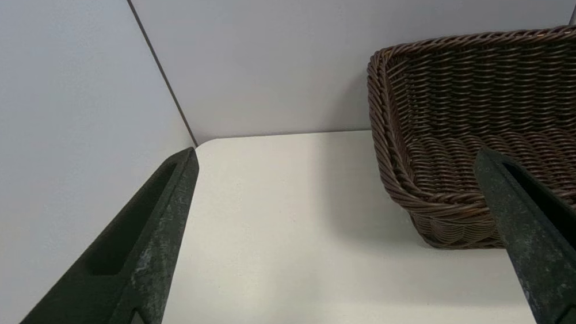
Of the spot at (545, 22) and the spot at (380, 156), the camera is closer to the spot at (380, 156).
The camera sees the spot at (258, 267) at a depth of 32.7 cm.
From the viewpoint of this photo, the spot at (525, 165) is 33.5 cm away.
